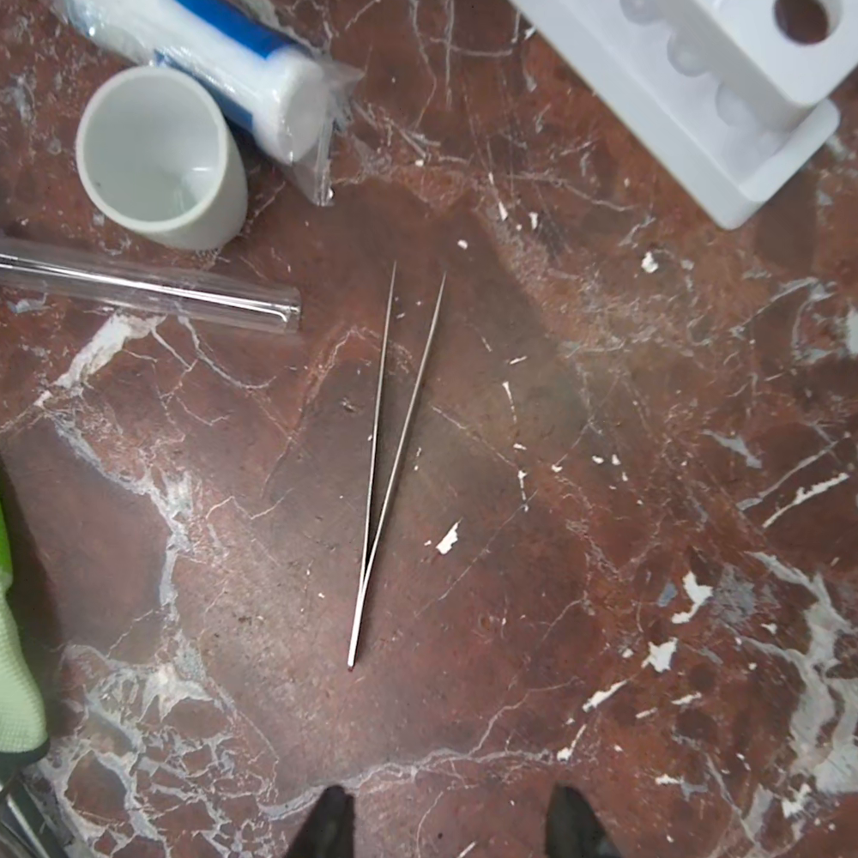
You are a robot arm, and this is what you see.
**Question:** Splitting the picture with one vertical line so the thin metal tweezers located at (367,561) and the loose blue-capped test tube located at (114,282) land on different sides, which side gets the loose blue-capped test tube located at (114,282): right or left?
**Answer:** left

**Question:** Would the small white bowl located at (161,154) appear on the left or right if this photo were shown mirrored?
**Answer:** right

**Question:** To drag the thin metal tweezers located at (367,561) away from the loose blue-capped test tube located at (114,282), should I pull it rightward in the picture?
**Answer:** yes

